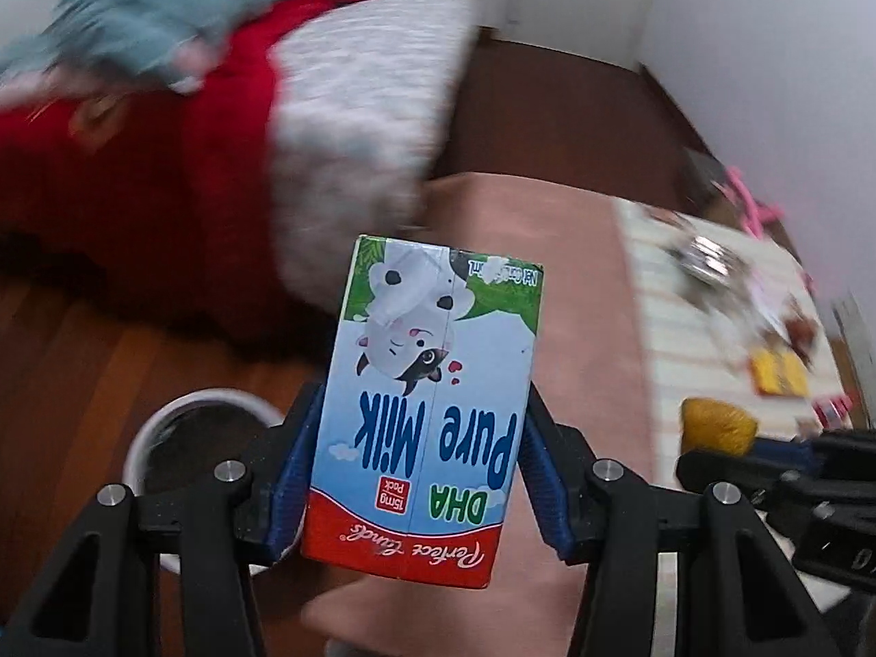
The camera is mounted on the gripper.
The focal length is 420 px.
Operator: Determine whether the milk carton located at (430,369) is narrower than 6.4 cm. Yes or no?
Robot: Yes
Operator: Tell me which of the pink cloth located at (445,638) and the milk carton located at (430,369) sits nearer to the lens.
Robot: The milk carton
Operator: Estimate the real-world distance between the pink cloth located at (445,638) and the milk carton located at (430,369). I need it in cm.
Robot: 26.5 cm
